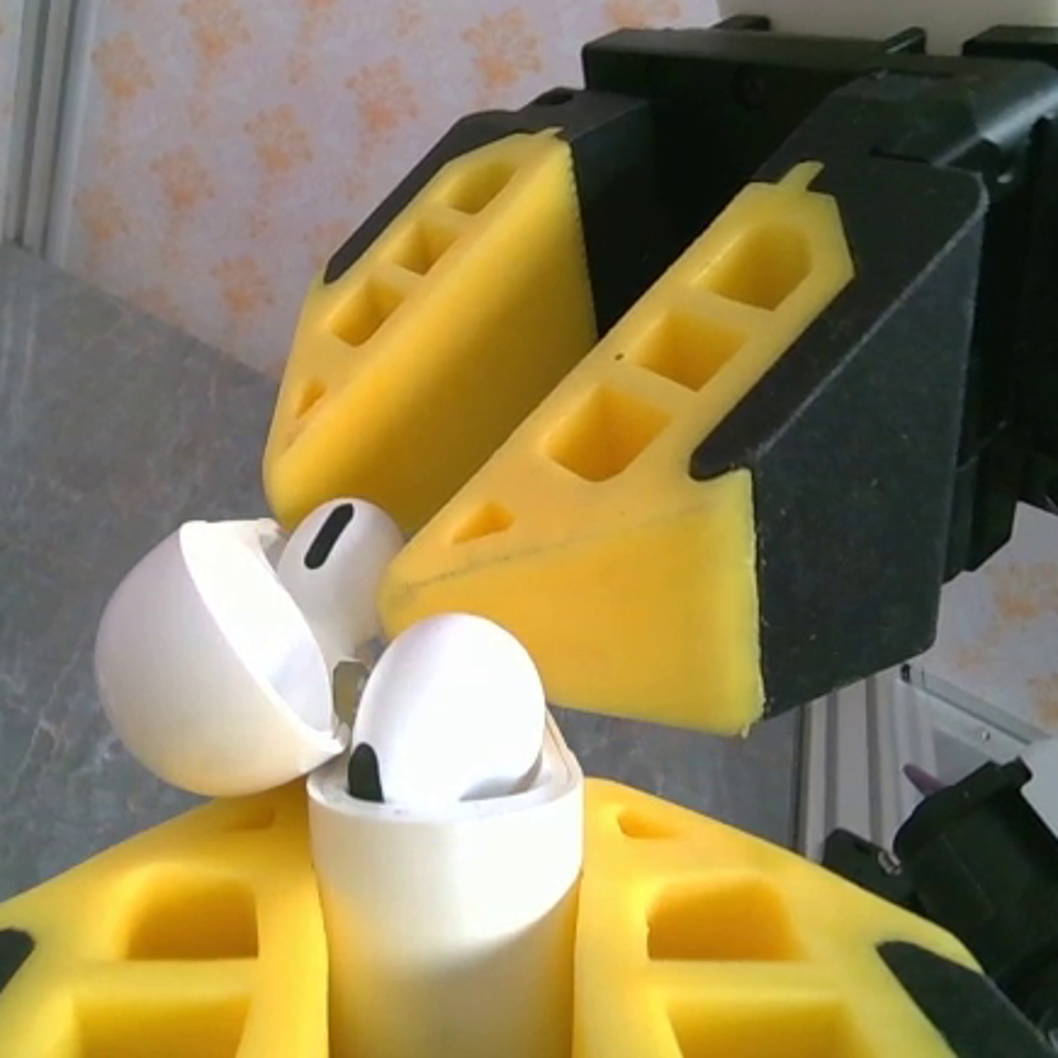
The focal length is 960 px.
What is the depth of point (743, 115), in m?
0.128
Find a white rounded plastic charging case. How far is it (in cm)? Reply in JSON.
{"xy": [441, 925], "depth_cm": 6.4}
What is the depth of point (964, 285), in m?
0.088
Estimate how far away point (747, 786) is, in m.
0.565
